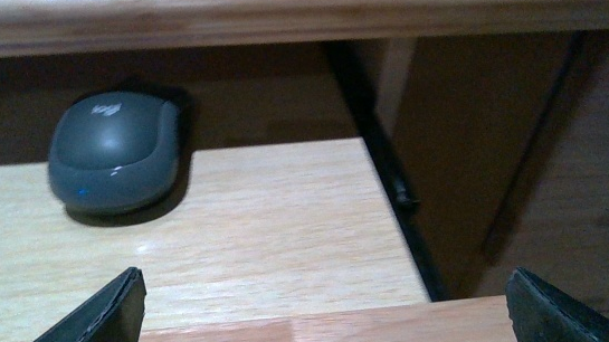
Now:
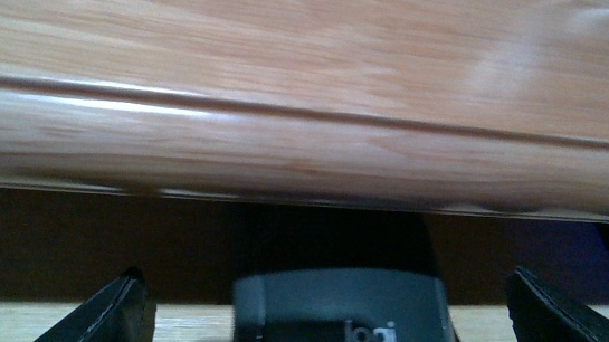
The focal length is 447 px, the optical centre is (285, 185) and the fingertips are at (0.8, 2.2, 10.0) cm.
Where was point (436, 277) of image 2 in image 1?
[168, 101]
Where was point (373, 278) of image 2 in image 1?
[120, 93]
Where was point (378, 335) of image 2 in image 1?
[110, 108]
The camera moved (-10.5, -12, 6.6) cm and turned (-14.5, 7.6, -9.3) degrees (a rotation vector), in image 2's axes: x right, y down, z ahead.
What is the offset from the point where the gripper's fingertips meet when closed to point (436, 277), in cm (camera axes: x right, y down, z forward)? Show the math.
Same point in image 1: (168, 101)
Lens distortion: small
Corrected for the turn = (168, 101) rotated by (14.5, -7.6, 9.3) degrees = (115, -58)
Disparity in y = -58 − 277 = -335 px
Pixels from centre = -58 − 185 = -243 px
Depth = (focal length × move down − pixels from centre × move ahead) ÷ disparity = (447 × (-12) − (-243) × 6.6) ÷ (-335) = (-5364 − (-1603.8)) ÷ (-335) = -3760.2 ÷ (-335) = 11.2 cm
Right of the camera = (x − centre x) × depth ÷ focal length = (436 − 285) × 11.2 ÷ 447 = 3.8 cm
Down from the camera = (y − centre y) × depth ÷ focal length = (277 − 185) × 11.2 ÷ 447 = 2.3 cm
From the fingertips = (right, down, depth) − fingertips = (3.8, 2.3, 11.2) − (0.8, 2.2, 10.0) = (3.0, 0.1, 1.2) cm
Between the fingers? maybe
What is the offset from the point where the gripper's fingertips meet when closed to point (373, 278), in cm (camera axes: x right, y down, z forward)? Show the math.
Same point in image 1: (120, 93)
Lens distortion: small
Corrected for the turn = (120, 93) rotated by (14.5, -7.6, 9.3) degrees = (58, -81)
Disparity in y = -81 − 278 = -359 px
Pixels from centre = -81 − 185 = -266 px
Depth = (focal length × move down − pixels from centre × move ahead) ÷ disparity = (447 × (-12) − (-266) × 6.6) ÷ (-359) = (-5364 − (-1755.6)) ÷ (-359) = -3608.4 ÷ (-359) = 10.1 cm
Right of the camera = (x − centre x) × depth ÷ focal length = (373 − 285) × 10.1 ÷ 447 = 2.0 cm
Down from the camera = (y − centre y) × depth ÷ focal length = (278 − 185) × 10.1 ÷ 447 = 2.1 cm
From the fingertips = (right, down, depth) − fingertips = (2.0, 2.1, 10.1) − (0.8, 2.2, 10.0) = (1.2, -0.1, 0.1) cm
Between the fingers? yes
